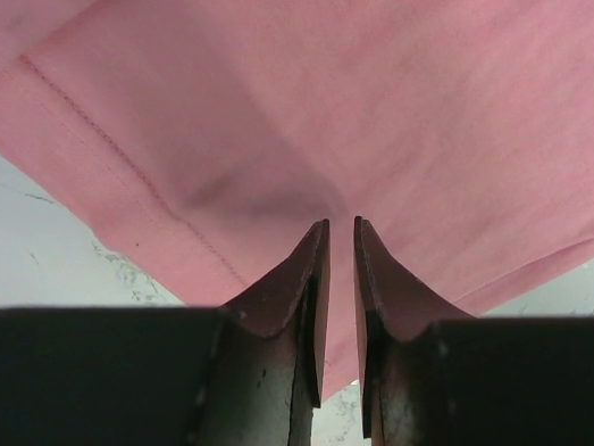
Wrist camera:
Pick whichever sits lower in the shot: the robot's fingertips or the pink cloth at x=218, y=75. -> the robot's fingertips
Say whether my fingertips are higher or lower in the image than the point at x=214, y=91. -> lower
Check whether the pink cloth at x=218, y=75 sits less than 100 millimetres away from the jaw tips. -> yes
